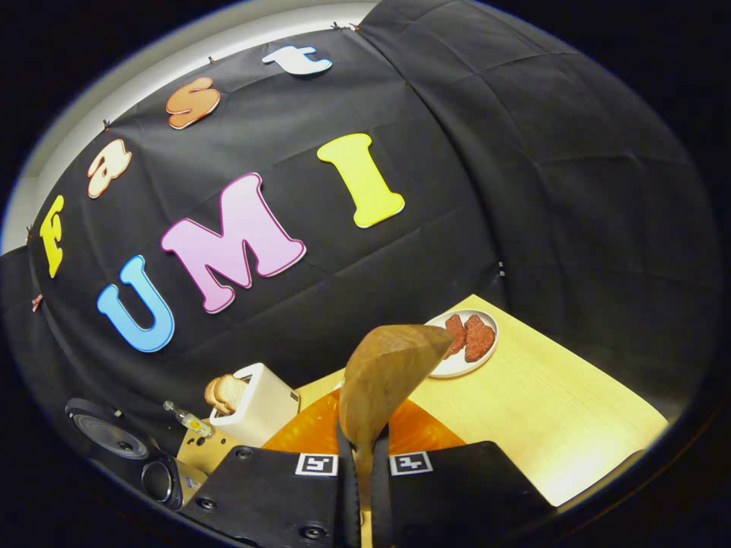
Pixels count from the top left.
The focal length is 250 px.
The brown wooden spoon @ <385, 377> appears at a camera distance of 8 cm.
The depth at point <226, 297> is 62 cm.
Along the camera's viewing axis, the small white plate @ <465, 352> is 45 cm out.
In this image, the depth of point <553, 291> is roughly 66 cm.
Ranking point <286, 332> and point <312, 399> by depth, the farther comes out as point <286, 332>.
Point <286, 332> lies at a distance from the brown wooden spoon @ <385, 377> of about 67 cm.
A string stretched from point <186, 233> to the small white plate @ <465, 352> would measure 80 cm.
